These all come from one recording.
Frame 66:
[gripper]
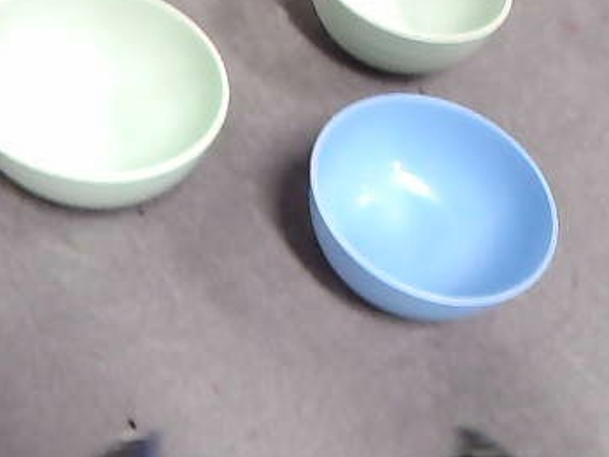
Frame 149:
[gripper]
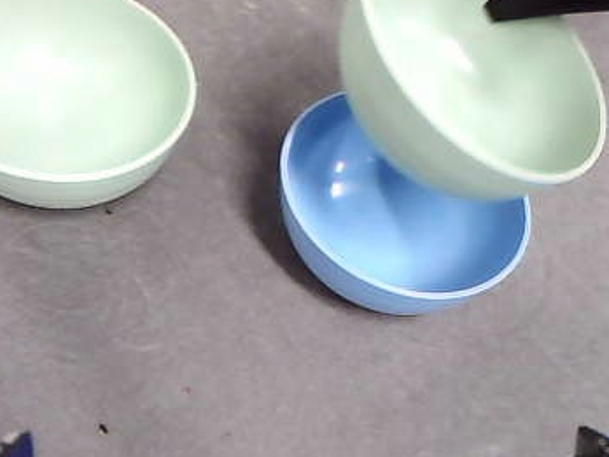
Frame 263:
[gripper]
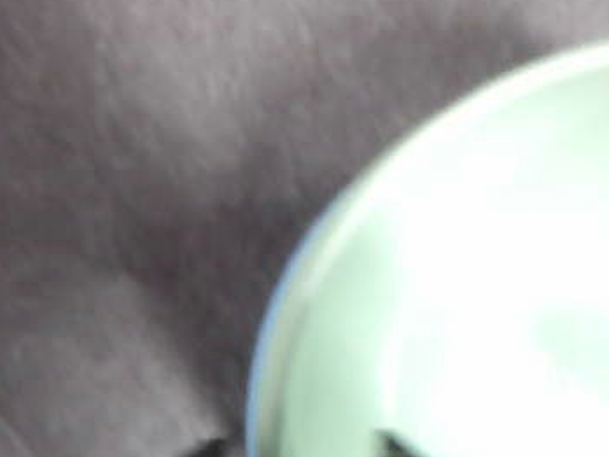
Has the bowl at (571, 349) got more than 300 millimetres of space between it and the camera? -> no
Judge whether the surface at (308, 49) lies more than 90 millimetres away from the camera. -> yes
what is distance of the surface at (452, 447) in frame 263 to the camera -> about 202 millimetres
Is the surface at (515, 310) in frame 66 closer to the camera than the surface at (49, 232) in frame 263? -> no
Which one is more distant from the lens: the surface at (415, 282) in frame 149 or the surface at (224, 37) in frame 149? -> the surface at (224, 37) in frame 149
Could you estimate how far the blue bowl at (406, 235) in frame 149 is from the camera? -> about 455 millimetres
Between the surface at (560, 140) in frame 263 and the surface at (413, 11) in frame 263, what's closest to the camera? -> the surface at (560, 140) in frame 263
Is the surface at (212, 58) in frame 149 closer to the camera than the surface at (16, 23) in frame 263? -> no
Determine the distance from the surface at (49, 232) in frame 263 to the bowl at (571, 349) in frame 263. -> about 140 millimetres
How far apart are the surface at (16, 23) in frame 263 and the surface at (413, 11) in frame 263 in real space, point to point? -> about 109 millimetres
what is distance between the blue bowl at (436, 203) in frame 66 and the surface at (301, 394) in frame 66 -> about 150 millimetres
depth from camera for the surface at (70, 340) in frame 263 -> about 206 millimetres
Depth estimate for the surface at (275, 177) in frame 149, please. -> about 474 millimetres
